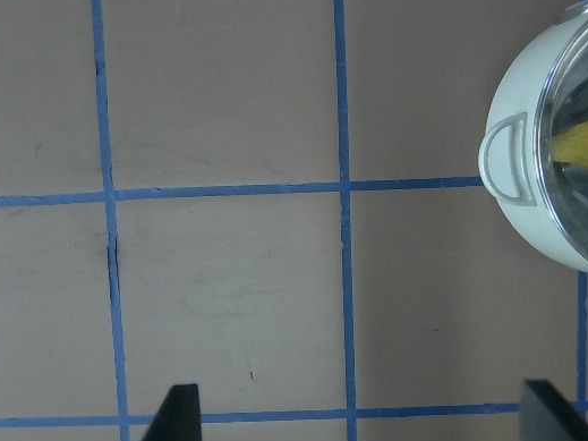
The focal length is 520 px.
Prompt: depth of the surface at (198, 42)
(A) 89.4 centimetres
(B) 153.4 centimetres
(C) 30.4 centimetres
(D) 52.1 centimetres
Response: (D)

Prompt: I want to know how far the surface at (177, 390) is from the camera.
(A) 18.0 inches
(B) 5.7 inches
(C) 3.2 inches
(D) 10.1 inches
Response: (B)

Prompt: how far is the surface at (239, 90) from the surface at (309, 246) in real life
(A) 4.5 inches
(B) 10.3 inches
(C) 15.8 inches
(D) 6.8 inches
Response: (D)

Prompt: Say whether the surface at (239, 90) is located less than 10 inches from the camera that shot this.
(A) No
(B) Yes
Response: (A)

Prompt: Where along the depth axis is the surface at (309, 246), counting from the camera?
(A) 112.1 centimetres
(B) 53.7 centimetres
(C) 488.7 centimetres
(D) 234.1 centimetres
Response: (B)

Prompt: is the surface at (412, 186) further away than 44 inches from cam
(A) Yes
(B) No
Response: (B)

